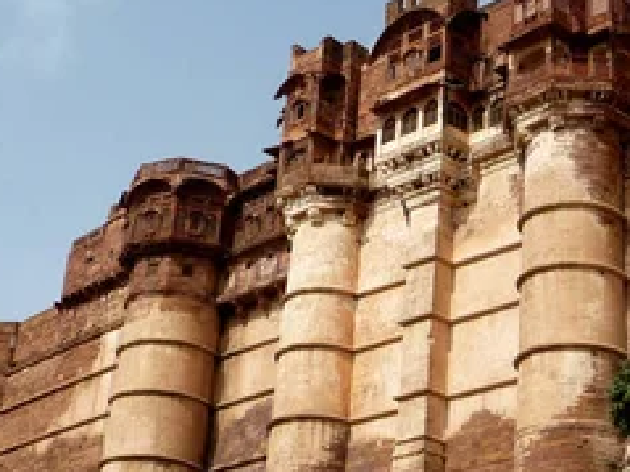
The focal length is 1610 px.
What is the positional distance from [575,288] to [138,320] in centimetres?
1018

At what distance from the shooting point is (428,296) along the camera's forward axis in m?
22.4

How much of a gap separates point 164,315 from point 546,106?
9056mm

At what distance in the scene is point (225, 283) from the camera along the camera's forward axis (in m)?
27.8

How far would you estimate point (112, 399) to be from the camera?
27387 mm

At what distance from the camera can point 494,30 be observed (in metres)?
24.1

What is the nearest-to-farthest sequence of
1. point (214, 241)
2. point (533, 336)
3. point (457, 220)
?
1. point (533, 336)
2. point (457, 220)
3. point (214, 241)

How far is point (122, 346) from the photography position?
27.7 m

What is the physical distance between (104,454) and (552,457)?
34.2ft

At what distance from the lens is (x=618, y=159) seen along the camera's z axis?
68.2ft

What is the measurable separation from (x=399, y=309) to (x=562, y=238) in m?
3.88

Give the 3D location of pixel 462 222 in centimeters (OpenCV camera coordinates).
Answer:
(212, -19, 2313)

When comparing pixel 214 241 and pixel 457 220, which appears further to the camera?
pixel 214 241

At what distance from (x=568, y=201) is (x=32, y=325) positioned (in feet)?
50.8

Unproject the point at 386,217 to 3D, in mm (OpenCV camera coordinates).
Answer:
(1067, -277, 24167)

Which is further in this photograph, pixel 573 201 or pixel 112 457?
pixel 112 457

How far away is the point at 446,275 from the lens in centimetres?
2274

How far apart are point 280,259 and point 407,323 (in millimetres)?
4813

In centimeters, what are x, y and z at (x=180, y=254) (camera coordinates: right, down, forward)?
(-230, 32, 2794)

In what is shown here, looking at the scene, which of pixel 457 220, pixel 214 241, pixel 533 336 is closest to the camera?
pixel 533 336

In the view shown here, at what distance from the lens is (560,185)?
2038cm

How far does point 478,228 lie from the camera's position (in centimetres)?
2280
